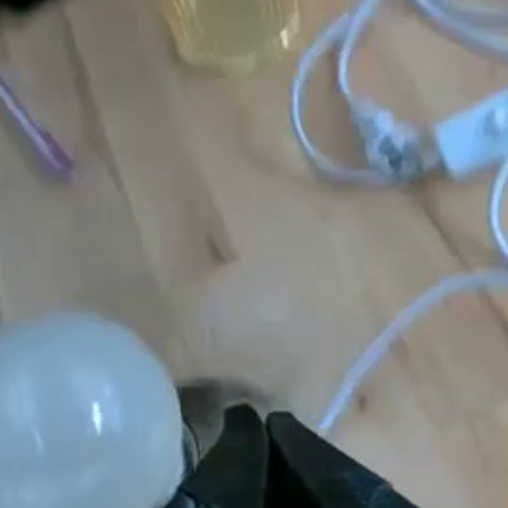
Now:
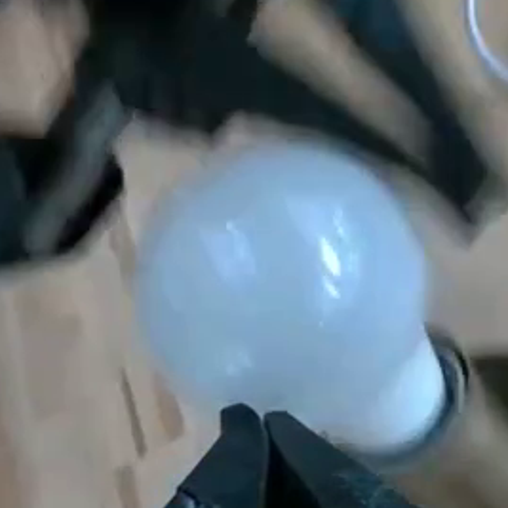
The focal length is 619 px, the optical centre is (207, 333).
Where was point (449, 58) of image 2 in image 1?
[284, 144]
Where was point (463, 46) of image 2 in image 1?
[295, 136]
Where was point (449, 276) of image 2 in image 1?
[268, 331]
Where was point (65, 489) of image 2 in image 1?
out of view
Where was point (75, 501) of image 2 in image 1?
out of view
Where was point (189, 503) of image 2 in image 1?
on the gripper
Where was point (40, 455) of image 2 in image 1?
out of view
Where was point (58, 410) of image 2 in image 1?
out of view
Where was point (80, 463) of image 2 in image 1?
out of view
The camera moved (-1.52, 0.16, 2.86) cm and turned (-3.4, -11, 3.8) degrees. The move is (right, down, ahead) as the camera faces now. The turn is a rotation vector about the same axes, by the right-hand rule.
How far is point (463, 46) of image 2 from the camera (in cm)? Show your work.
Match in image 1: (295, 136)
Lens distortion: small
With the camera's turn undone = (295, 136) rotated by (3.4, 11, -3.8) degrees = (409, 75)
Shift in x = 409 - 463 = -54 px
Pixels from centre = 409 - 207 = 202 px
Depth = (focal length × move right - pixels from centre × move ahead) / shift = (619 × (-1.52) - 202 × 2.86) / (-54) = (-940.88 - 577.72) / (-54) = -1518.6 / (-54) = 28.1 cm
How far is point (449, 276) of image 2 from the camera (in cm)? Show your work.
Match in image 1: (268, 331)
Lens distortion: small
With the camera's turn undone = (268, 331) rotated by (3.4, 11, -3.8) degrees = (391, 285)
Shift in x = 391 - 449 = -58 px
Pixels from centre = 391 - 207 = 184 px
Depth = (focal length × move right - pixels from centre × move ahead) / shift = (619 × (-1.52) - 184 × 2.86) / (-58) = (-940.88 - 526.24) / (-58) = -1467.12 / (-58) = 25.3 cm
